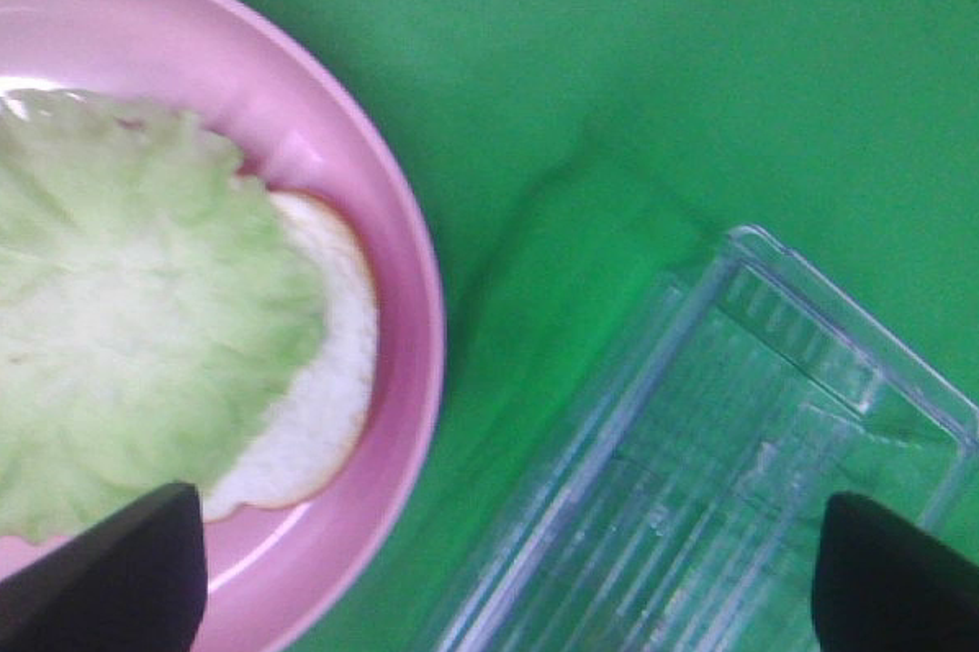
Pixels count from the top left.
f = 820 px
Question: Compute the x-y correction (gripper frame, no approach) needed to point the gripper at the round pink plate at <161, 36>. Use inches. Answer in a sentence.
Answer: Depth aside, aligning with the round pink plate at <161, 36> needs a move of 3.6 inches left and 2.7 inches up.

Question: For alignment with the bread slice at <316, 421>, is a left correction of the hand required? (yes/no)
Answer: Yes

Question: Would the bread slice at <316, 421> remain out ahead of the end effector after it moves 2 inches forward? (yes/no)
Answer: Yes

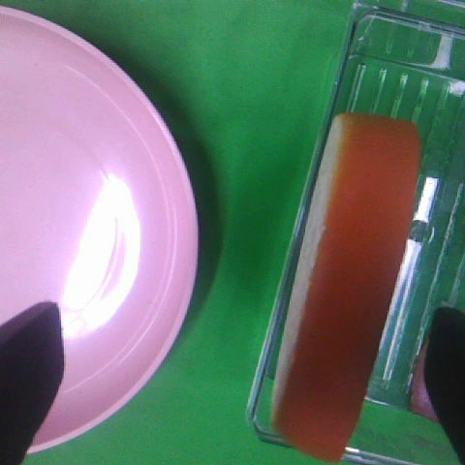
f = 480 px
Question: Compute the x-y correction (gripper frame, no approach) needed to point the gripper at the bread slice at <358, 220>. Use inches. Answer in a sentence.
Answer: Depth aside, aligning with the bread slice at <358, 220> needs a move of 1.1 inches right and 1.1 inches up.

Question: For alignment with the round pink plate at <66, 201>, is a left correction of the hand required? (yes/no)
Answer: Yes

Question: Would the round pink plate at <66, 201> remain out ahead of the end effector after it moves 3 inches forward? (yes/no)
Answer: Yes

